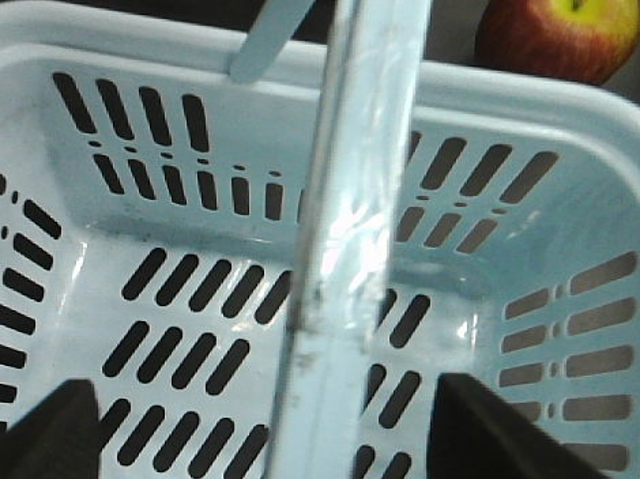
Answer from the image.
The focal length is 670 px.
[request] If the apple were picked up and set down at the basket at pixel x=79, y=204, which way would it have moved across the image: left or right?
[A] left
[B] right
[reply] [A]
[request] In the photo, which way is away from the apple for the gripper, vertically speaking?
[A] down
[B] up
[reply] [A]
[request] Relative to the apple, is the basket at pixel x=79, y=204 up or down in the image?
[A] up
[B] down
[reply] [B]
